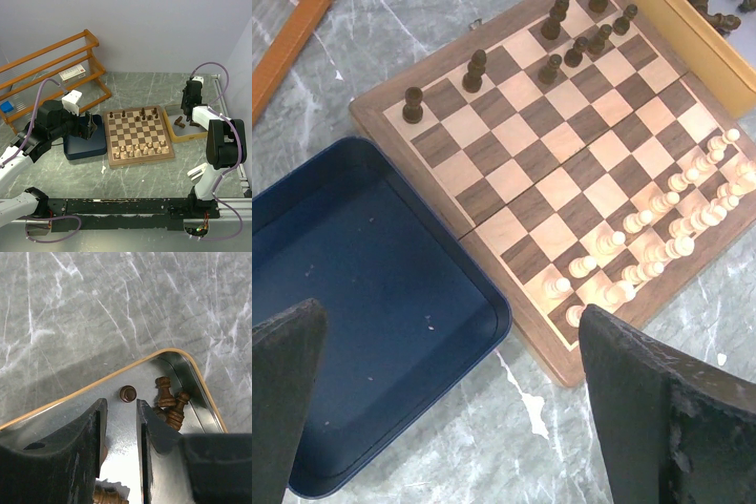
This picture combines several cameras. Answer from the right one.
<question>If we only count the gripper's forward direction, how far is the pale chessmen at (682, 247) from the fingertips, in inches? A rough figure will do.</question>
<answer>Approximately 6 inches.</answer>
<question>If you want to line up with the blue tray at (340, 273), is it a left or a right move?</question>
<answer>Left.</answer>
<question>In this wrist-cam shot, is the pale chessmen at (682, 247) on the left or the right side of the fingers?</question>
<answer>Right.</answer>
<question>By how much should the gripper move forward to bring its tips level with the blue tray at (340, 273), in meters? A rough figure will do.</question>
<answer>Approximately 0.13 meters.</answer>
